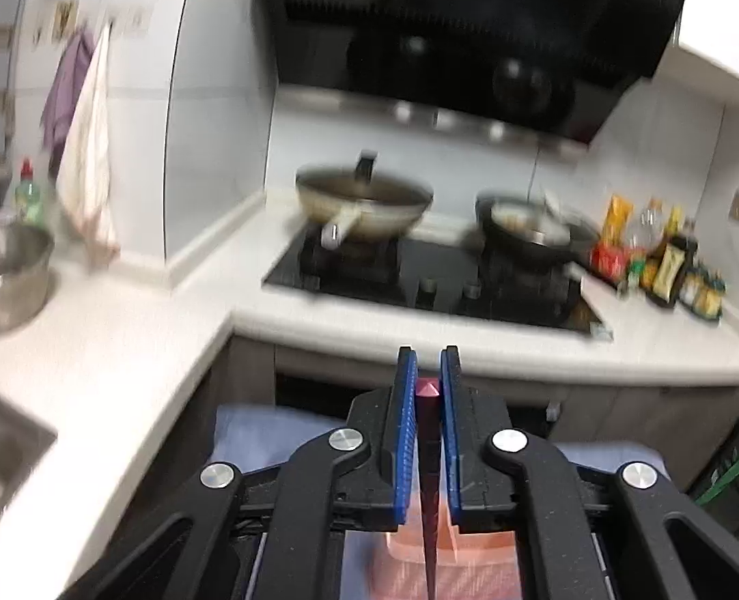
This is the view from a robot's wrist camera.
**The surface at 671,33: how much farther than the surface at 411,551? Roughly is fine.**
~274 mm

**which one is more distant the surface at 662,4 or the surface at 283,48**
The surface at 283,48

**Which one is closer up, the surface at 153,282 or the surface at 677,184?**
The surface at 153,282

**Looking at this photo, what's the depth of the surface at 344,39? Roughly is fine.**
~871 mm

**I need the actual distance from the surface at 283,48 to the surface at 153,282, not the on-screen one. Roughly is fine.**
~651 mm

